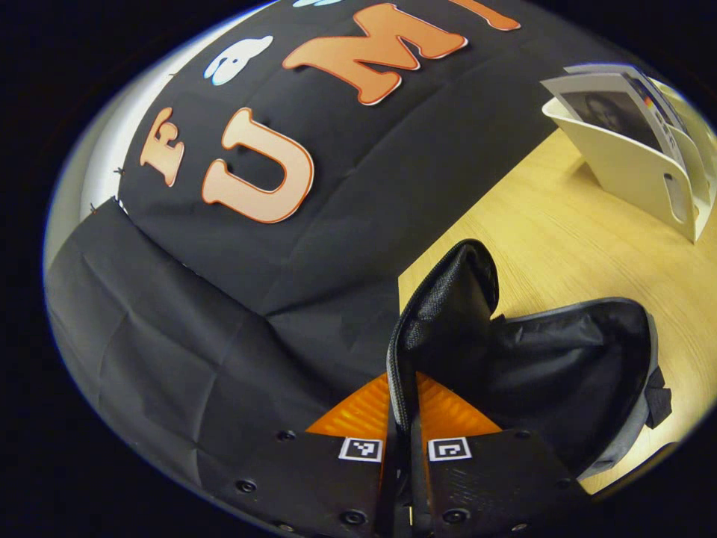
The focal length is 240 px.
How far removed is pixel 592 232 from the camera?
9.37 inches

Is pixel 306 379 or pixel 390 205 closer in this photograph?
pixel 390 205

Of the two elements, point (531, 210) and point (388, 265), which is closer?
point (531, 210)

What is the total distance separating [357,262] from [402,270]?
147 millimetres

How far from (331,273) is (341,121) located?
51.1 cm

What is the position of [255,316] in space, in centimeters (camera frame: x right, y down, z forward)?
(-41.5, 20.7, 87.4)

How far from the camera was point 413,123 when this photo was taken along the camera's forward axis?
0.462 metres

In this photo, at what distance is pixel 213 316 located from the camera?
756 mm

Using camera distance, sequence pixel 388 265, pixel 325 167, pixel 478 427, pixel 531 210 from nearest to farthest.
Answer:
1. pixel 478 427
2. pixel 531 210
3. pixel 325 167
4. pixel 388 265

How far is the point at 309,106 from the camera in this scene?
1.413 ft

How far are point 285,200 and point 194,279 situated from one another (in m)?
0.553

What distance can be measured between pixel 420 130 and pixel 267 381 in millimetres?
950

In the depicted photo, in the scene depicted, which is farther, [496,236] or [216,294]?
[216,294]

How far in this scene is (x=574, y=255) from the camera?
0.259 meters

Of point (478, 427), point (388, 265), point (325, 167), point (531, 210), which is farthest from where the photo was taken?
point (388, 265)

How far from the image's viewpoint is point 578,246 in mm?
258

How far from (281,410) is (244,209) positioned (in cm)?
71.5

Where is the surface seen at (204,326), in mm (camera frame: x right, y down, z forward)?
(-573, 227, 715)

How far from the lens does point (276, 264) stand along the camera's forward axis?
0.750 meters

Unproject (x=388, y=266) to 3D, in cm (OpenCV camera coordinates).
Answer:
(9.5, -0.9, 74.6)

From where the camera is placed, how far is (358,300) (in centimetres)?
82.8

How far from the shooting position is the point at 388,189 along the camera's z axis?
0.586 metres

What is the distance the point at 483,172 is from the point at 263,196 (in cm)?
60.5
